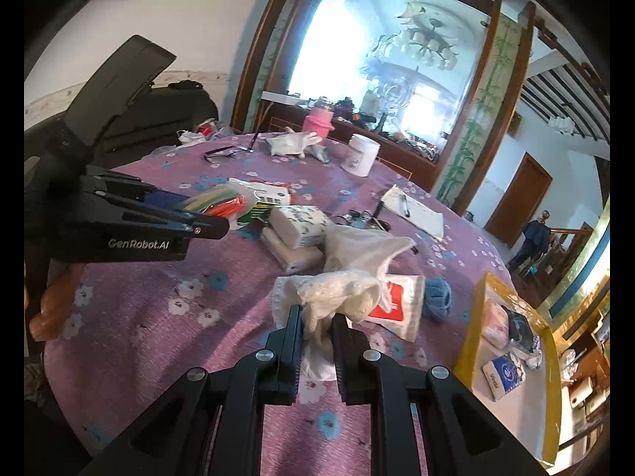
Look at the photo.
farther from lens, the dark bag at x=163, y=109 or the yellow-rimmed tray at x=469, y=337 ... dark bag
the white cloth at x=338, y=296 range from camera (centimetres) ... 12.4
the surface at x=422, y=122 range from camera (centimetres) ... 109.4
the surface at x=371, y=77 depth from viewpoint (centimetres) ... 114.8
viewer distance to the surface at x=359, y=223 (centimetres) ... 26.5
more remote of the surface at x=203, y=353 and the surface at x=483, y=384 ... surface at x=483, y=384
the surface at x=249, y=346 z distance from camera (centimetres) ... 16.2
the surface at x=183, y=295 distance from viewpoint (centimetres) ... 17.5
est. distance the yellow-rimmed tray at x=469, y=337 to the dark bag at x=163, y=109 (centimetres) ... 157.8
